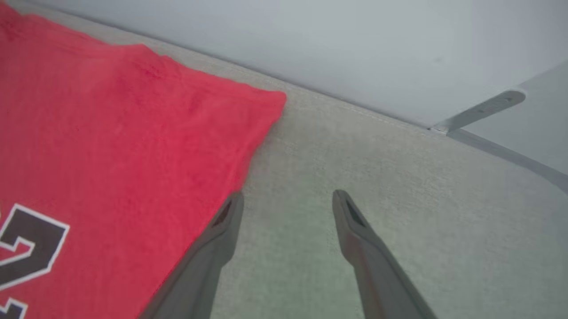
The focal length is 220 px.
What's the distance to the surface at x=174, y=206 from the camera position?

178mm.

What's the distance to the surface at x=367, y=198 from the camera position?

197mm.

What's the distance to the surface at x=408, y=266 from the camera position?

185mm.

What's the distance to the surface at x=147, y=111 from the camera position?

205mm.

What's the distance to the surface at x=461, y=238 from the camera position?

200mm.

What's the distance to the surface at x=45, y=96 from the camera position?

190mm.

